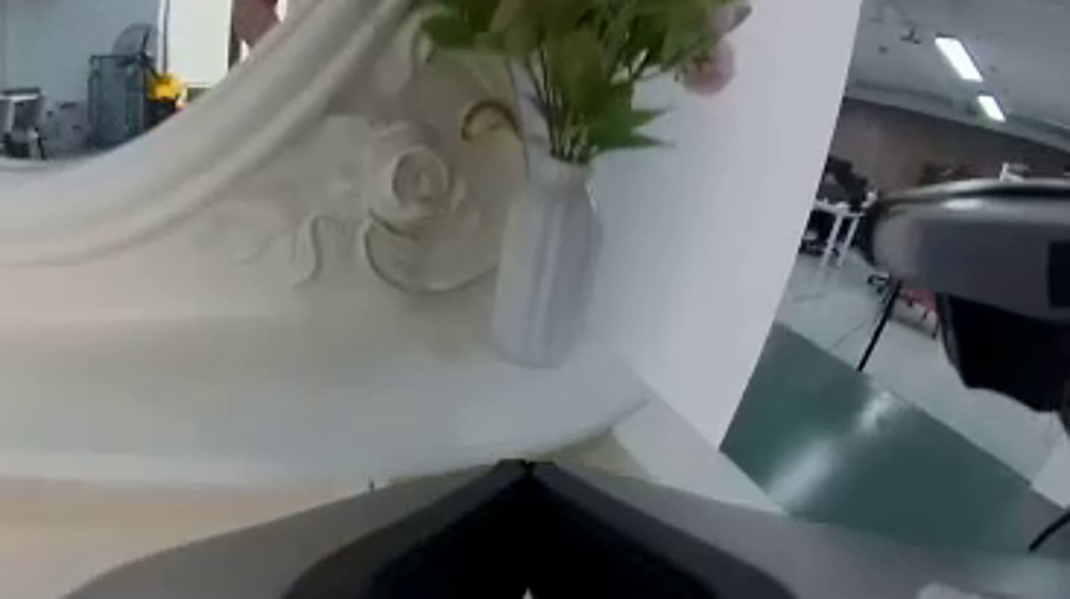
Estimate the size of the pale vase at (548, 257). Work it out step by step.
True size ≈ 12.3 cm
Endpoints: (531, 367), (563, 162)
Size in pixels = √((563 - 531)² + (367 - 162)²) = 207 px
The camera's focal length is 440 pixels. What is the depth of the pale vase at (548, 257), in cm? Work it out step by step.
Depth = focal length · true size / size in pixels = 440 · 12.3 / 207 = 26.1 cm
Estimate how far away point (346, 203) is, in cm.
25.6
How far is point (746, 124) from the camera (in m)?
0.47
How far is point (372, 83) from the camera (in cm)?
23.3
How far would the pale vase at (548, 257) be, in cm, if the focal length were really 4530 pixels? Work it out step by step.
Depth = focal length · true size / size in pixels = 4530 · 12.3 / 207 = 269.2 cm
